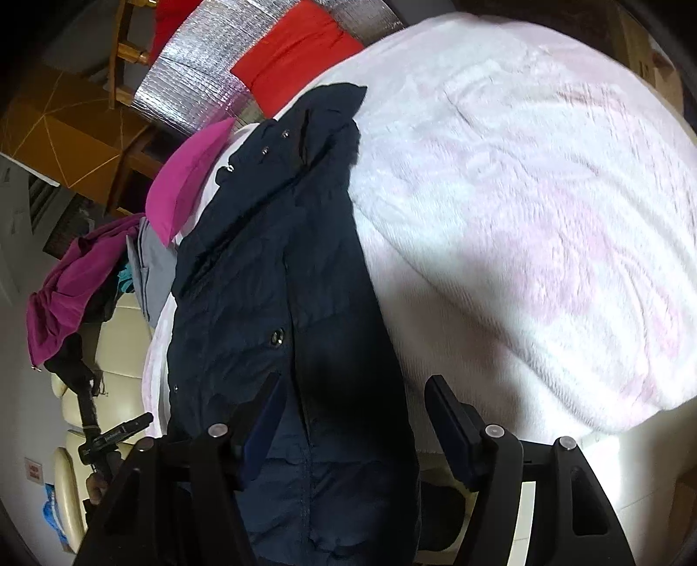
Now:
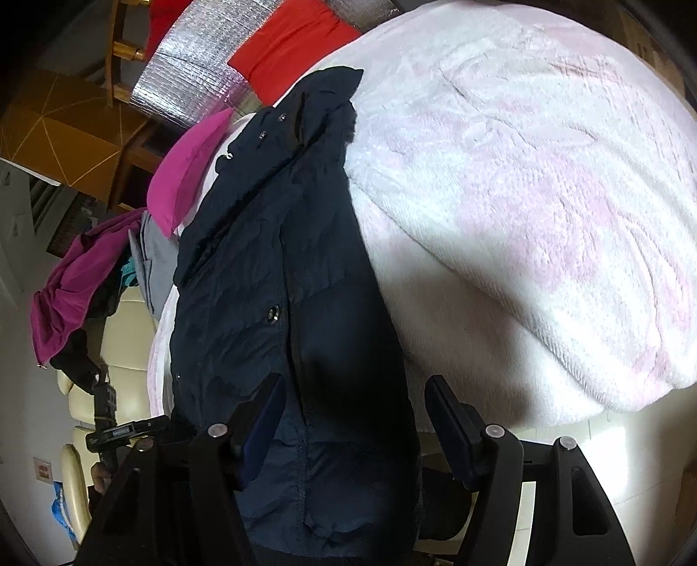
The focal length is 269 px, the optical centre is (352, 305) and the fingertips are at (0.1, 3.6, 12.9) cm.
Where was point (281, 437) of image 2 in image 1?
[286, 456]
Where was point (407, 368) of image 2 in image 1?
[408, 393]
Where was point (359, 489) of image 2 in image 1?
[362, 505]
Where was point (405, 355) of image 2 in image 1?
[406, 380]
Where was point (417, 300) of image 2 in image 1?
[419, 330]
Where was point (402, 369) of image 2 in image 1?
[403, 394]
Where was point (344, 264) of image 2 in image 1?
[349, 293]
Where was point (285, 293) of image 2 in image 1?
[289, 317]
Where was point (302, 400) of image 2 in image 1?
[305, 418]
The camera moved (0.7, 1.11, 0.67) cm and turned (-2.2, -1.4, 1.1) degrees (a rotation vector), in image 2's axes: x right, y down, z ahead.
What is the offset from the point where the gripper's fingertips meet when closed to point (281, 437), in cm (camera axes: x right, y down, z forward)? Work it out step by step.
Match in image 1: (286, 456)
Lens distortion: too large to triangulate
Depth by eye ≈ 15.8 cm
Right of the camera ≈ -4.7 cm
Down from the camera ≈ 8.8 cm
Offset = (right, down, depth) - fingertips = (-4.7, 8.8, 15.8) - (0.1, 3.6, 12.9) = (-4.8, 5.2, 2.9) cm
Is that point where the fingertips would close? no
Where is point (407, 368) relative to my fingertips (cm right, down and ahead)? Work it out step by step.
Match in image 1: (408, 393)
Lens distortion: too large to triangulate
Depth by eye ≈ 15.3 cm
Right of the camera = (x - centre x) * depth / focal length = (407 - 352) * 15.3 / 269 = 3.1 cm
Down from the camera = (y - centre y) * depth / focal length = (368 - 305) * 15.3 / 269 = 3.6 cm
Offset = (right, down, depth) - fingertips = (3.1, 3.6, 15.3) - (0.1, 3.6, 12.9) = (3.0, 0.0, 2.4) cm
Is that point where the fingertips would close? no
